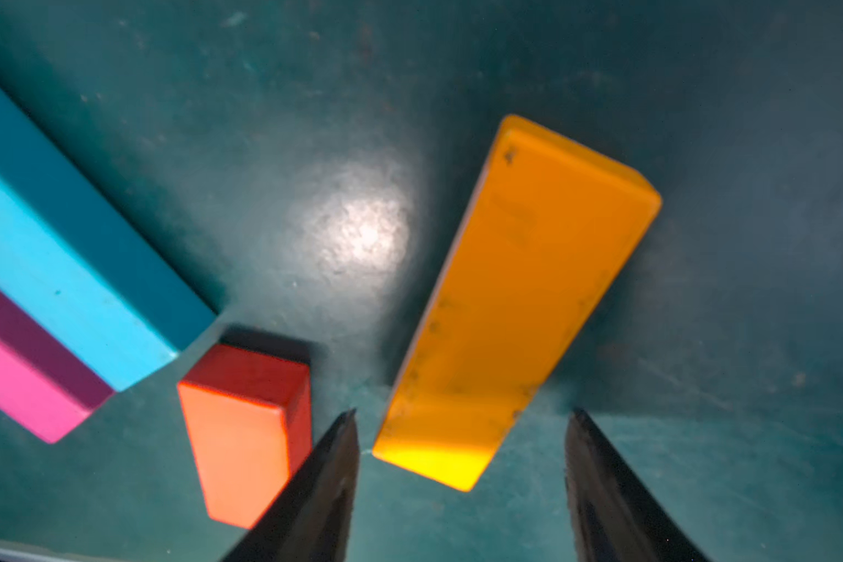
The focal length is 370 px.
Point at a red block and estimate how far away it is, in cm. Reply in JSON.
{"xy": [246, 432], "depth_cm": 10.2}
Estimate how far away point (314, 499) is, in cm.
6.9
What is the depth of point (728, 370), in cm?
9.1
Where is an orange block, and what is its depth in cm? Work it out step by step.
Pixel: (514, 294)
Opposite edges: (437, 283), (573, 338)
Size in the image = √((573 - 437)² + (338 - 283)²) = 147 px
Real size ≈ 3.0 cm
Depth = focal length × real size / size in the image = 370 × 3.0 / 147 = 7.6 cm
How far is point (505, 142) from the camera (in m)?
0.062
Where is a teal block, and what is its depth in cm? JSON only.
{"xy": [50, 238], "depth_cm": 8.3}
